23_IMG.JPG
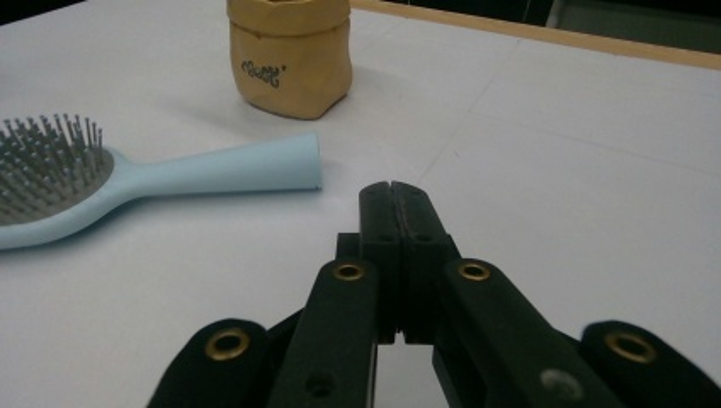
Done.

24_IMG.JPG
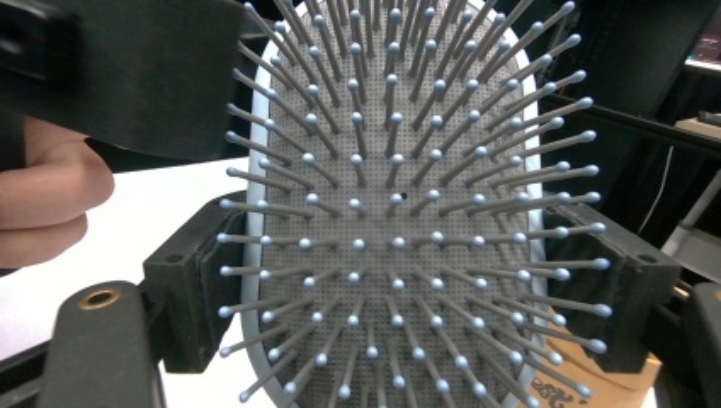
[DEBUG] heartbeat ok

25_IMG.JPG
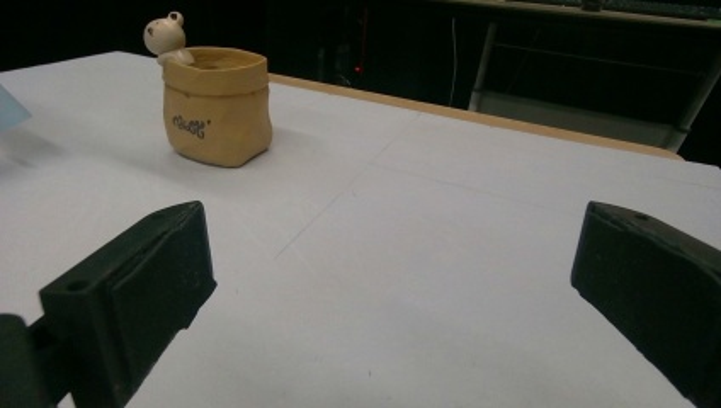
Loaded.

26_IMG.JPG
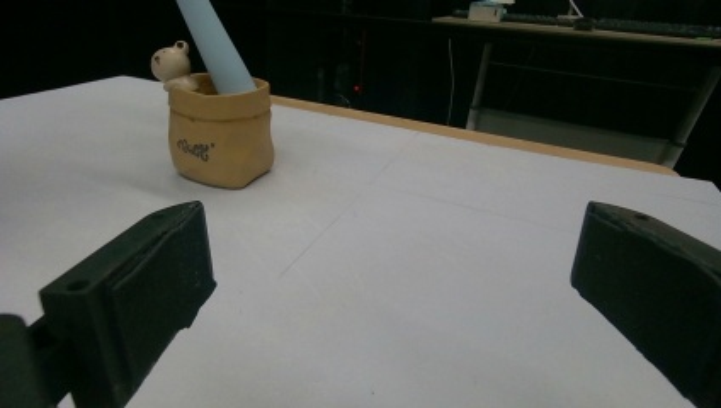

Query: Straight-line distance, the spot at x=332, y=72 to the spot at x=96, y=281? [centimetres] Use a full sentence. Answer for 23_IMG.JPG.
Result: The distance separating the spot at x=332, y=72 and the spot at x=96, y=281 is roughly 17.6 cm.
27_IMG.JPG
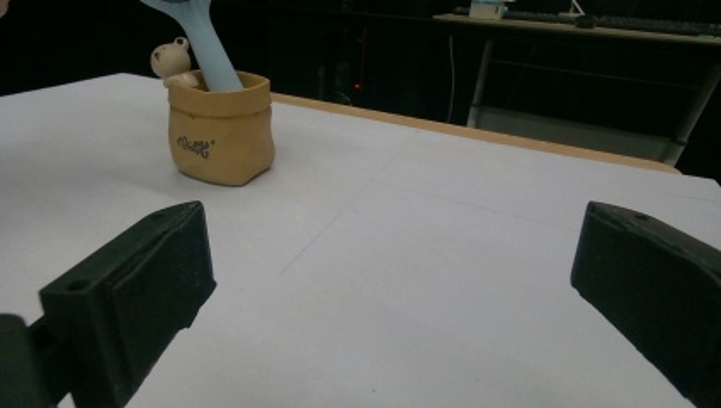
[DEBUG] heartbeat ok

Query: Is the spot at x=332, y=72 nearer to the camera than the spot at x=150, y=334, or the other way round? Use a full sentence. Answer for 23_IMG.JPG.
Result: Looking at the spot at x=150, y=334 and the spot at x=332, y=72, the camera sits closer to the spot at x=150, y=334.
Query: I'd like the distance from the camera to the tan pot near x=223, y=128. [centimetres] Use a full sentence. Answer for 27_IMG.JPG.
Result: The tan pot near x=223, y=128 sits 27.3 cm from the camera.
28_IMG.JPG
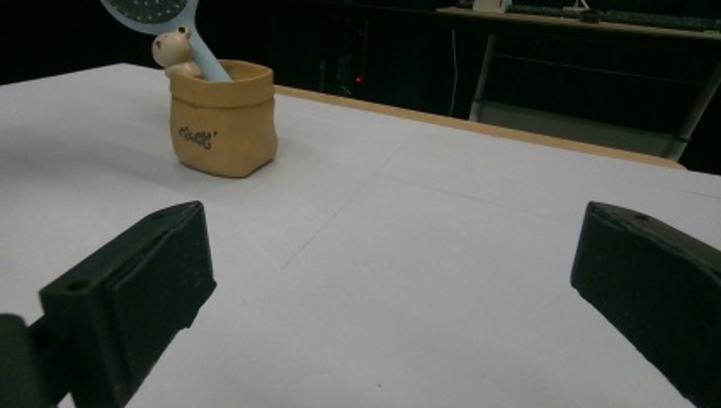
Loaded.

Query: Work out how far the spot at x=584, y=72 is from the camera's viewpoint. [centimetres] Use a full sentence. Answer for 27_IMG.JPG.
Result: The estimated depth of the spot at x=584, y=72 from the camera is 142.3 cm.
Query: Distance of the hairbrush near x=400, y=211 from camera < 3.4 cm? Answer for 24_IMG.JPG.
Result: no
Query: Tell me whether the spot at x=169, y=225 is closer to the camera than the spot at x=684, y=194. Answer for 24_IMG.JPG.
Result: yes
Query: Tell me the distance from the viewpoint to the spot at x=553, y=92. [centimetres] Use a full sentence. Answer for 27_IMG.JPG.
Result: The distance between the camera and the spot at x=553, y=92 comes out to 150.6 cm.
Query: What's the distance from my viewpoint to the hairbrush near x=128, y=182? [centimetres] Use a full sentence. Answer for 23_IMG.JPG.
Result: The estimated depth of the hairbrush near x=128, y=182 from the camera is 18.9 cm.
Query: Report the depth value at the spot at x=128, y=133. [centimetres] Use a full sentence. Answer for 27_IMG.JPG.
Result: By my estimate, the spot at x=128, y=133 is 38.8 cm from the camera.
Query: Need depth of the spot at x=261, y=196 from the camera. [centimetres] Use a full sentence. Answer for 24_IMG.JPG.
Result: The spot at x=261, y=196 appears at a camera distance of 8.1 cm.
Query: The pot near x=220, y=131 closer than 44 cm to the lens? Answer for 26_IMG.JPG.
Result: yes
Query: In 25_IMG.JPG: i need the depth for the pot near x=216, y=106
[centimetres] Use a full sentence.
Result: The estimated depth of the pot near x=216, y=106 from the camera is 26.5 cm.
